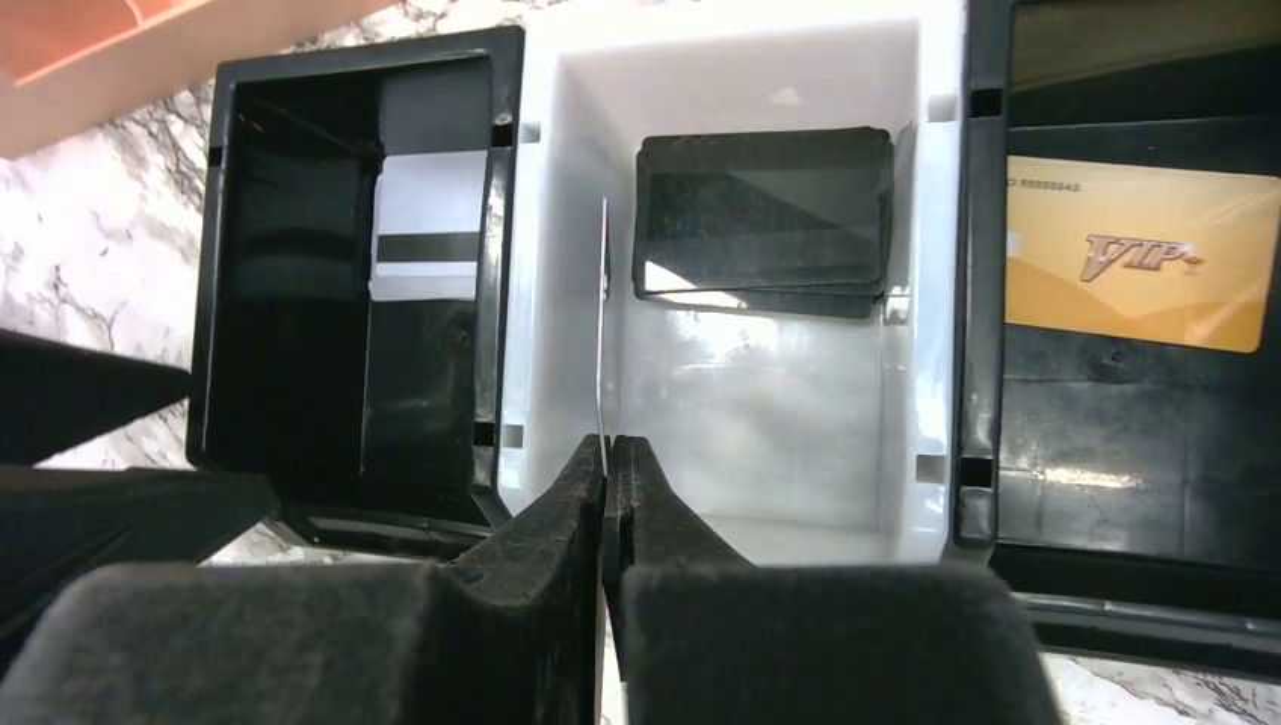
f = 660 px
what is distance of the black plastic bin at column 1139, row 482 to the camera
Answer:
roughly 0.208 m
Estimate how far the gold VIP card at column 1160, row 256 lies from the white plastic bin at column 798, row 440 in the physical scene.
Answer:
roughly 0.130 m
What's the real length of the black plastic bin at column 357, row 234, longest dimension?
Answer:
roughly 0.180 m
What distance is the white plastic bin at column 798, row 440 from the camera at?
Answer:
roughly 0.240 m
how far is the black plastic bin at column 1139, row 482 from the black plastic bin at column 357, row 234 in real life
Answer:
roughly 0.311 m
